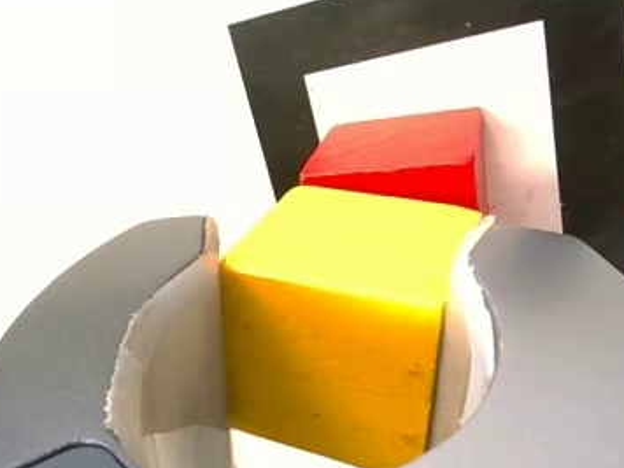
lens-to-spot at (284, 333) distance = 11 centimeters
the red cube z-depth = 16 centimeters
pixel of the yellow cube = (335, 319)
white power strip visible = No
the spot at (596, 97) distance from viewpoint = 18 centimeters
